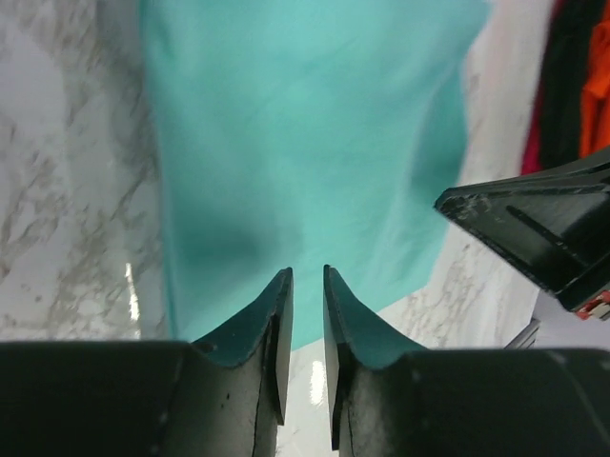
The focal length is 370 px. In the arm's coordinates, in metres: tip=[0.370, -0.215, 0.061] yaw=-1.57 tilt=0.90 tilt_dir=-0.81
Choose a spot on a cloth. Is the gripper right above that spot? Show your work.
Cloth: at (310, 121)
Going straight down, the gripper lands at: (238, 245)
Offset right in the picture ≈ 0.046 m
Offset up in the picture ≈ 0.059 m
Picture right, in the arm's axes = (cos(yaw), sin(yaw)) = (cos(-1.57), sin(-1.57)) = (0.001, -1.000)
Picture up, in the arm's axes = (-sin(yaw), cos(yaw)) = (1.000, 0.001)
Move = offset right · picture right + offset up · picture up = 0.046 · (0.001, -1.000) + 0.059 · (1.000, 0.001) = (0.059, -0.046) m
Goal = tip + move = (0.370, -0.215) + (0.059, -0.046) = (0.429, -0.261) m
Length of the move = √(0.059² + (-0.046)²) = 0.075 m
Lined up (within 0.02 m)? 0.075 ≥ 0.02, so no
